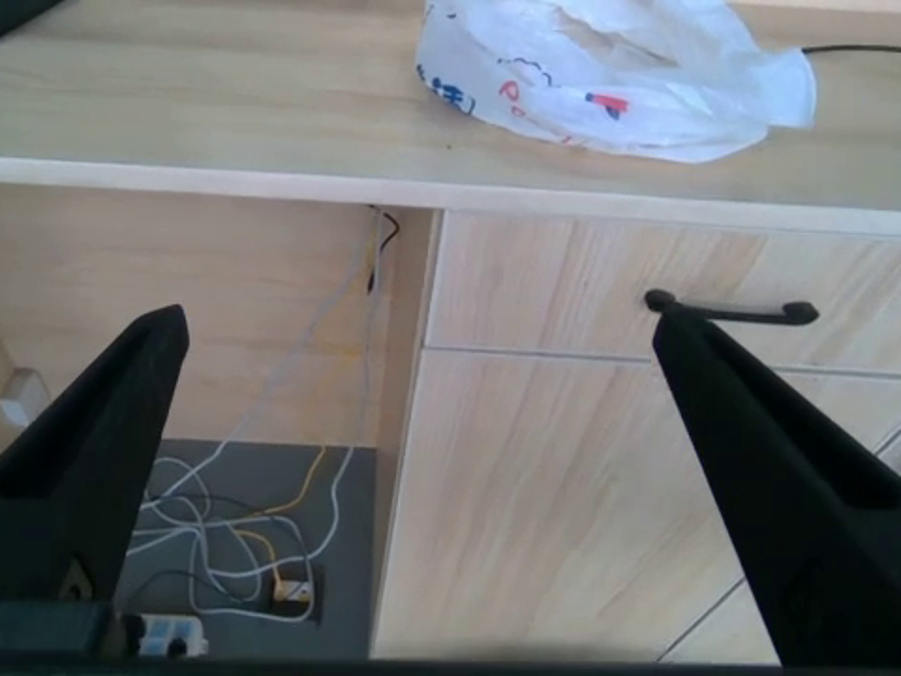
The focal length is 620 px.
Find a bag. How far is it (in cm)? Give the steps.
Pixel: (605, 76)
Edge pixels: (423, 81), (815, 81)
Size in pixels = 815 - 423 = 392 px
True size ≈ 24.7 cm
Depth = focal length * true size / size in pixels = 620 * 24.7 / 392 = 39.1 cm
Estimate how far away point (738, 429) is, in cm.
10.2
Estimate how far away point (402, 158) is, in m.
0.413
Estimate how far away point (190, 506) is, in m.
1.214
